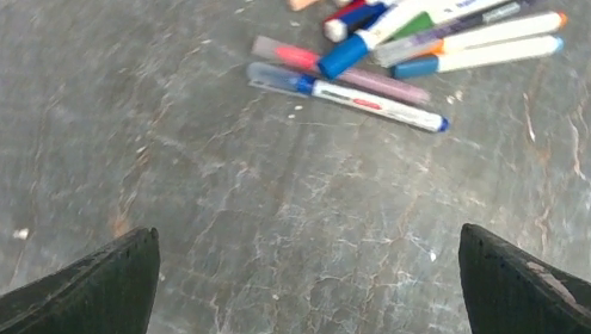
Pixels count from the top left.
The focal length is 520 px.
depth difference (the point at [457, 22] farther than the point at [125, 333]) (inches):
8
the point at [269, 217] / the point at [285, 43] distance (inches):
4
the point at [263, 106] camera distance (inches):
13
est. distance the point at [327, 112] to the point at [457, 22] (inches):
4
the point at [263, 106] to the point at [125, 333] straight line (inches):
9
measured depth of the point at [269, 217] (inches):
13
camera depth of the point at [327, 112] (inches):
13
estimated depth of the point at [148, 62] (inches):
13
